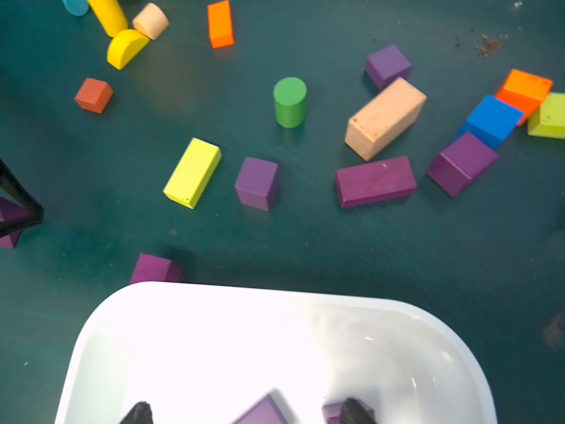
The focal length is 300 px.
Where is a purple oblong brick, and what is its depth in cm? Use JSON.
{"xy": [375, 181], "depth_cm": 25.6}
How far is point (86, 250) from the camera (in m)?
0.299
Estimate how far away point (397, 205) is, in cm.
26.0
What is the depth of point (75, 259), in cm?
29.8
